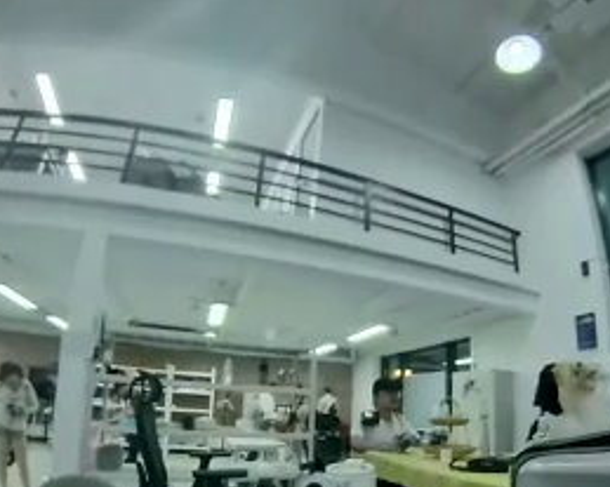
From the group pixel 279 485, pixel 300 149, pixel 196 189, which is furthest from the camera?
pixel 300 149

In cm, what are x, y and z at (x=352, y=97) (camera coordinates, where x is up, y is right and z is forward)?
(203.0, 61.8, 494.8)

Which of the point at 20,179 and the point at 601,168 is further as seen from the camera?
the point at 601,168

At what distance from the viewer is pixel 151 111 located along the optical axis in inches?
241.30

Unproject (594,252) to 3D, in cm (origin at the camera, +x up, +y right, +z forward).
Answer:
(6.9, 375.9, 390.0)

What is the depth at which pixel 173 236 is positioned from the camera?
128.81 inches

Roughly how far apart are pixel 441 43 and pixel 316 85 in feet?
6.127

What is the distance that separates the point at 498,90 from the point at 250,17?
377.1 centimetres

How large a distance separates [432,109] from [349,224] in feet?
8.640

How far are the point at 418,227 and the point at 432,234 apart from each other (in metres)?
0.251

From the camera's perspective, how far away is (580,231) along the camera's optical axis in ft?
13.720

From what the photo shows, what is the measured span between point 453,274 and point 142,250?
348.4cm

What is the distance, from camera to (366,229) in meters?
4.270

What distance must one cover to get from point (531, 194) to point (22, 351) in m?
9.460

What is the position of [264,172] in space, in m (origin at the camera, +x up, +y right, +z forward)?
(0.864, -0.484, 4.448)

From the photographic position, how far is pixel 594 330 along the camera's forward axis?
11.732 ft

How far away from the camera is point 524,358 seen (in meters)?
4.490

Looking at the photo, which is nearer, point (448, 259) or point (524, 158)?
point (448, 259)

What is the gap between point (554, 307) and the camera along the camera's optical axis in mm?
4250

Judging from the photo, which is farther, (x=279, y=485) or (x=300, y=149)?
(x=300, y=149)

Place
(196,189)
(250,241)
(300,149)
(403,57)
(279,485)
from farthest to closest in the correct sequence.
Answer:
(300,149) → (403,57) → (196,189) → (250,241) → (279,485)

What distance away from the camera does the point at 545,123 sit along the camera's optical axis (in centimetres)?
494.7

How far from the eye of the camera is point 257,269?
3.842m
